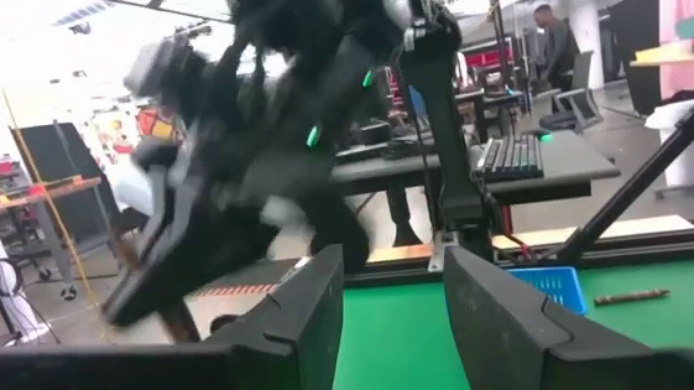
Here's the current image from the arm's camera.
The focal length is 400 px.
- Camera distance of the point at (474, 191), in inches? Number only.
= 24.2
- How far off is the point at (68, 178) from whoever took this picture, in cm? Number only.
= 401.1
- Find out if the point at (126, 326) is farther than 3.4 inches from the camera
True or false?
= True.
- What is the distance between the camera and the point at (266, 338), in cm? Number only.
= 6.0
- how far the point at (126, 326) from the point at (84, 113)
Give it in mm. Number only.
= 4868
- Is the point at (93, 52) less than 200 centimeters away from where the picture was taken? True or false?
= False.
